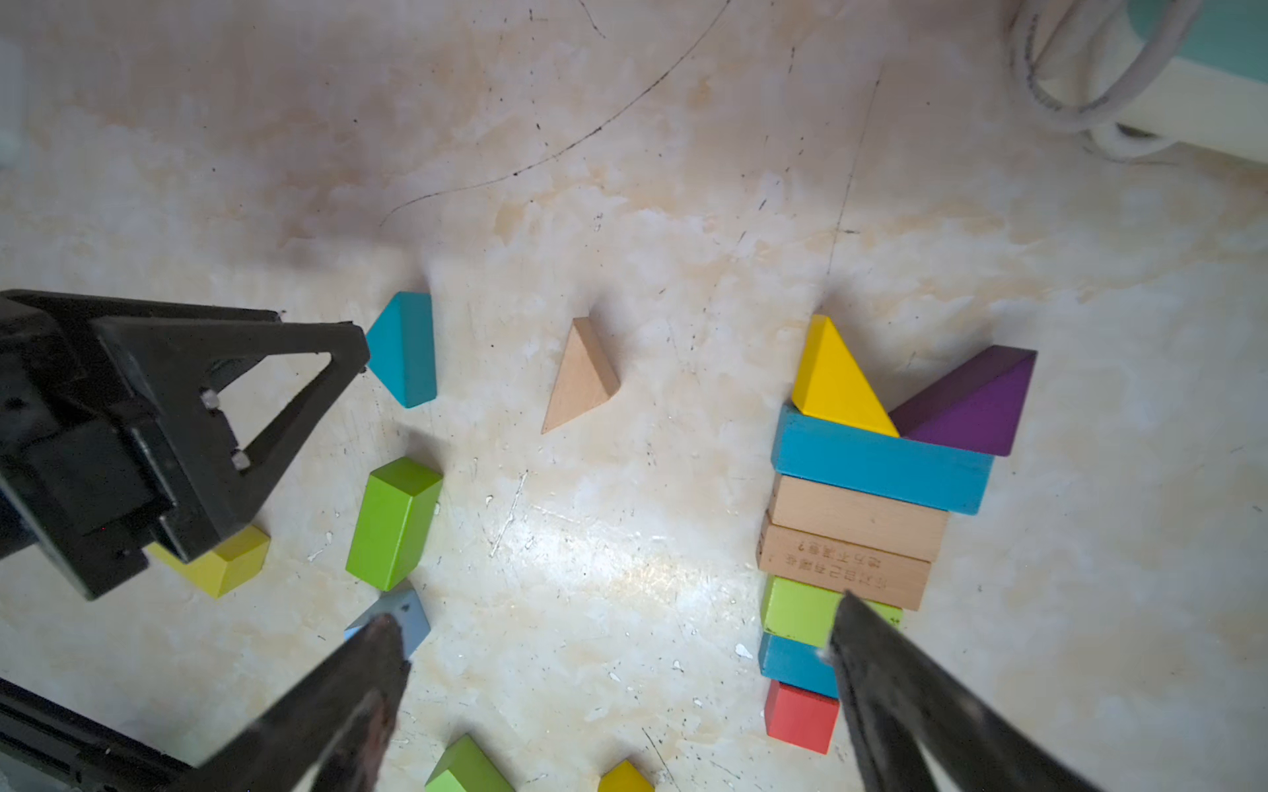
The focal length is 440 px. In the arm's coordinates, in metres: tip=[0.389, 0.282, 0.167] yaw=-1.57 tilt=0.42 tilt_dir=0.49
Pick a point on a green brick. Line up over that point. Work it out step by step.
Green brick: at (403, 488)
Where the gripper would land: (678, 453)
Offset right in the picture ≈ -0.148 m
Offset up in the picture ≈ -0.020 m
Picture right, in the arm's axes = (cos(yaw), sin(yaw)) = (cos(-1.57), sin(-1.57)) = (0.001, -1.000)
Picture up, in the arm's axes = (-sin(yaw), cos(yaw)) = (1.000, 0.001)
Move = offset right × picture right + offset up × picture up = -0.148 × (0.001, -1.000) + (-0.020) × (1.000, 0.001) = (-0.020, 0.148) m
Target = tip + move = (0.389, 0.282) + (-0.020, 0.148) = (0.369, 0.430) m
Distance to move = √((-0.020)² + 0.148²) = 0.149 m
Lined up already (within 0.02 m)? 0.149 ≥ 0.02, so no
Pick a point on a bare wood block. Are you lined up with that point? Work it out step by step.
Bare wood block: at (895, 526)
Where the gripper would land: (678, 453)
Offset right in the picture ≈ 0.104 m
Offset up in the picture ≈ -0.024 m
Picture right, in the arm's axes = (cos(yaw), sin(yaw)) = (cos(-1.57), sin(-1.57)) = (0.001, -1.000)
Picture up, in the arm's axes = (-sin(yaw), cos(yaw)) = (1.000, 0.001)
Move = offset right × picture right + offset up × picture up = 0.104 × (0.001, -1.000) + (-0.024) × (1.000, 0.001) = (-0.024, -0.104) m
Target = tip + move = (0.389, 0.282) + (-0.024, -0.104) = (0.365, 0.178) m
Distance to move = √((-0.024)² + (-0.104)²) = 0.107 m
Lined up (within 0.02 m)? 0.107 ≥ 0.02, so no
